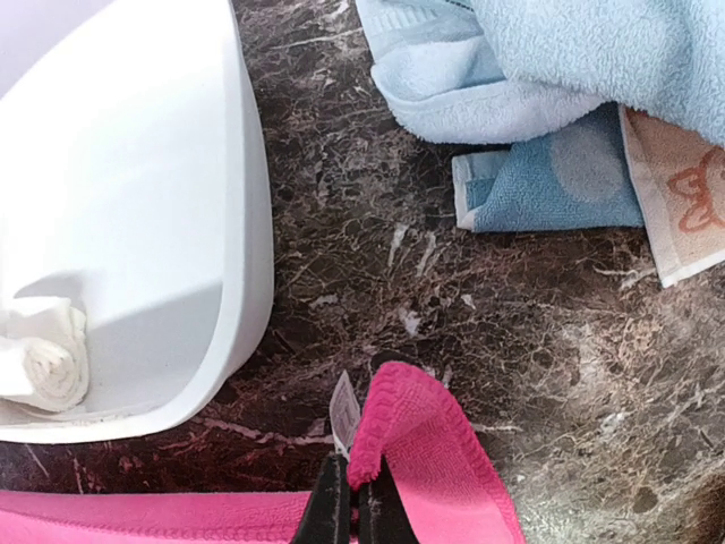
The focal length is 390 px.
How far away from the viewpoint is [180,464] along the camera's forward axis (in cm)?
21.1

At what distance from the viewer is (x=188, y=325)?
8.65 inches

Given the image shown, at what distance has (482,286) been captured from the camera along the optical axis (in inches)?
7.31

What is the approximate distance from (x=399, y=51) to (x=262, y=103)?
0.105 meters

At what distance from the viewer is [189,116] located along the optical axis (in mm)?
244

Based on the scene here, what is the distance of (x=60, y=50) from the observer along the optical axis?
0.209 m

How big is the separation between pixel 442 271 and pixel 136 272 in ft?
0.647

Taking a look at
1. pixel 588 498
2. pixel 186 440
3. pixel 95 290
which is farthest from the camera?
pixel 95 290

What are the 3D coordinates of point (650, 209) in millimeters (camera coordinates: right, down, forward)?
(154, -33, 157)

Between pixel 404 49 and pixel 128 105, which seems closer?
pixel 404 49

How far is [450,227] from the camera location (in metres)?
0.194

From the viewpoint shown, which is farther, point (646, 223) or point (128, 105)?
point (128, 105)

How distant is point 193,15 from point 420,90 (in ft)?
0.561

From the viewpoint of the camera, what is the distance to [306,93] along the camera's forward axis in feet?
0.751

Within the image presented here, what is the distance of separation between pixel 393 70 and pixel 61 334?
0.883 feet

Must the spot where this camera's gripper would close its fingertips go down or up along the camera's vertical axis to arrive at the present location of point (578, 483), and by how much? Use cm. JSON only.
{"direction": "down", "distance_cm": 5.6}

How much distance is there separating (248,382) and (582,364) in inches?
7.03

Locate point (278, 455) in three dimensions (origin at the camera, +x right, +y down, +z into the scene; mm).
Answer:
(-41, 101, 197)

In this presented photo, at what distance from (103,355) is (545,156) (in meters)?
0.303

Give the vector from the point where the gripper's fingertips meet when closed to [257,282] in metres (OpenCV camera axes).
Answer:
(-0.038, -0.048, 0.060)

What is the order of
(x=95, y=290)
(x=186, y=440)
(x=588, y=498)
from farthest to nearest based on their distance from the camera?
(x=95, y=290) > (x=186, y=440) > (x=588, y=498)

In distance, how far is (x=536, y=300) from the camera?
0.178 metres

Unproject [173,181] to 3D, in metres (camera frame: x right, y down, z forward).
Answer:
(-0.121, -0.061, 0.240)

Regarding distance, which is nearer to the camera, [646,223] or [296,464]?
[646,223]

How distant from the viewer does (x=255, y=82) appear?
24.2cm

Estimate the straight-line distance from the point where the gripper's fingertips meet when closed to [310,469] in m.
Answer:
0.114

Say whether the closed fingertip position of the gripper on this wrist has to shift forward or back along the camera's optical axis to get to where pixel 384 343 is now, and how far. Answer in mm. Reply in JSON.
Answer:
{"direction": "forward", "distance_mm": 100}
